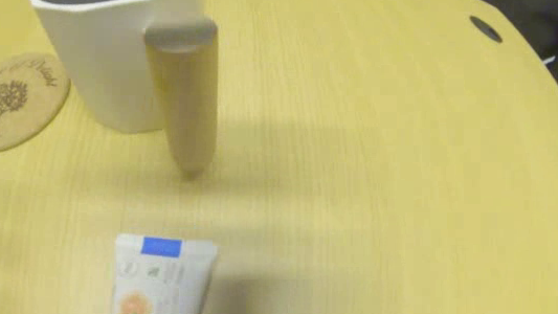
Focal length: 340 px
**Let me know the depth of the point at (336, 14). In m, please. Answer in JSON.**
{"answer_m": 0.255}

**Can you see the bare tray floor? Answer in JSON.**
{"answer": false}

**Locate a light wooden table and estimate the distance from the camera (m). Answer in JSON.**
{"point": [399, 246], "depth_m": 0.169}

